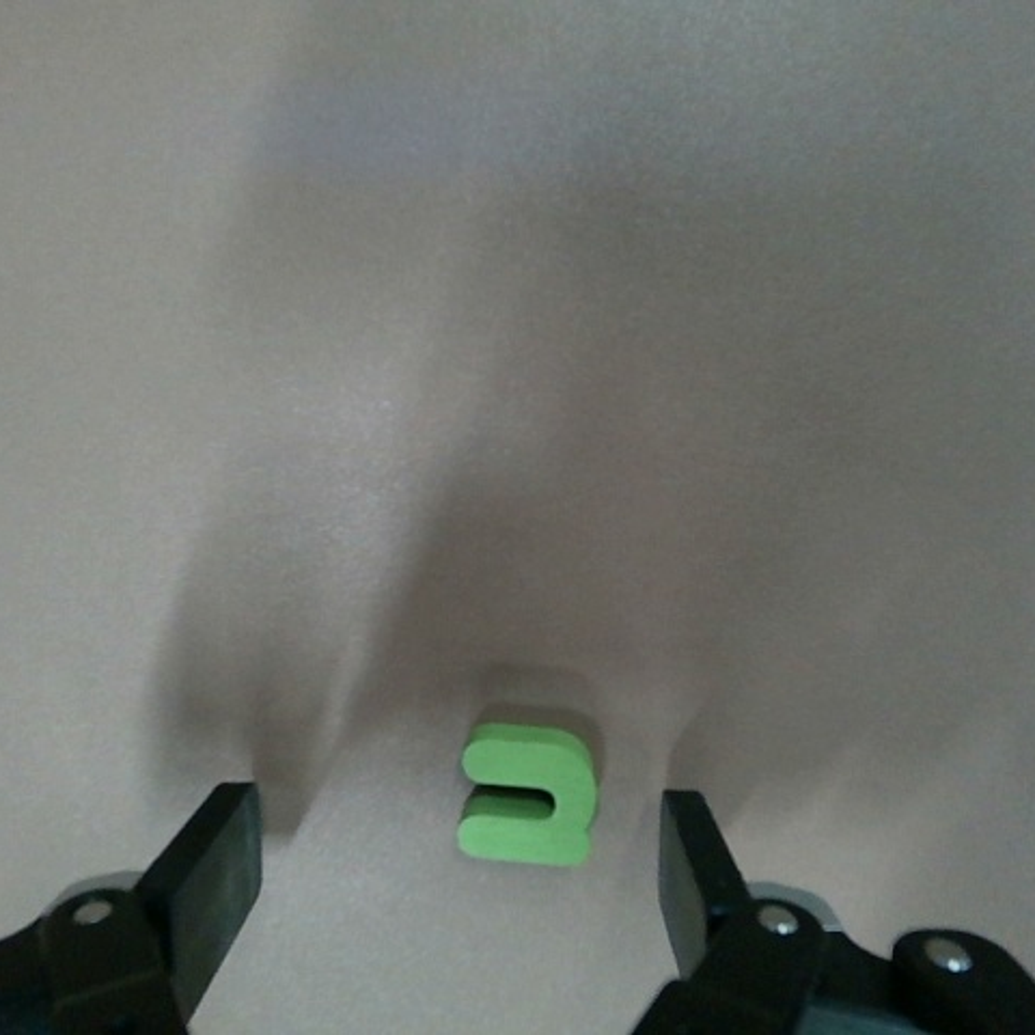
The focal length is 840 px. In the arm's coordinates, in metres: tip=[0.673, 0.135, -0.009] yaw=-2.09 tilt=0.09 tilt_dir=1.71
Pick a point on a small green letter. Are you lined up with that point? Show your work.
Small green letter: pixel (531, 809)
Where the gripper would land: (458, 842)
Offset right in the picture ≈ 0.015 m
Offset up in the picture ≈ 0.013 m
Picture right, in the arm's axes = (cos(yaw), sin(yaw)) = (cos(-2.09), sin(-2.09)) = (-0.496, -0.868)
Picture up, in the arm's axes = (-sin(yaw), cos(yaw)) = (0.868, -0.496)
Move = offset right · picture right + offset up · picture up = 0.015 · (-0.496, -0.868) + 0.013 · (0.868, -0.496) = (0.004, -0.019) m
New position = tip + move = (0.673, 0.135) + (0.004, -0.019) = (0.677, 0.116) m
Distance to move = √(0.004² + (-0.019)²) = 0.019 m
Lined up (within 0.02 m)? 0.019 < 0.02, so yes
